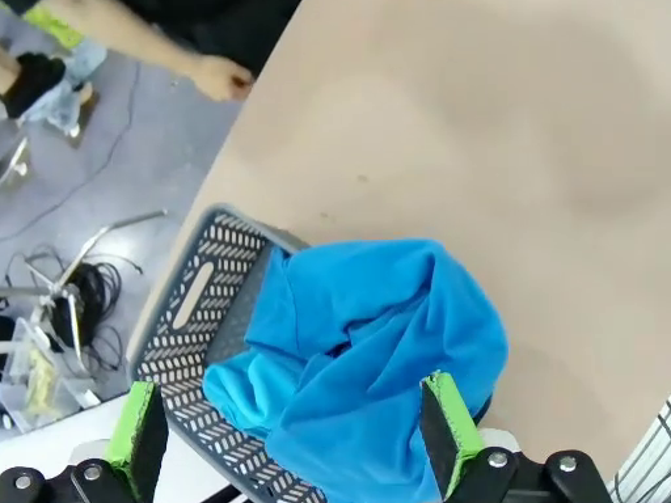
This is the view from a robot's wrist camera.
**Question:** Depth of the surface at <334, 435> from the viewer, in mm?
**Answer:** 282 mm

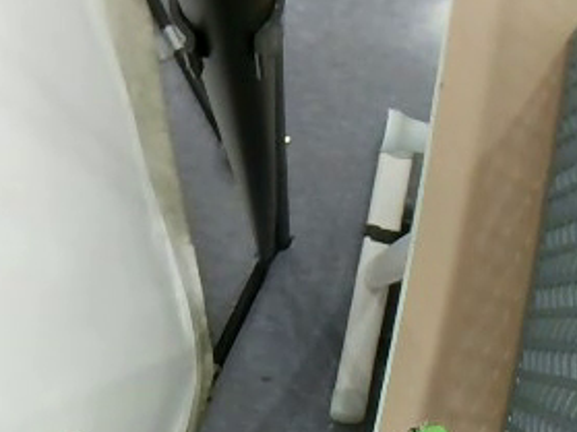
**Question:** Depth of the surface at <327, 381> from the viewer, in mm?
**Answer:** 1273 mm

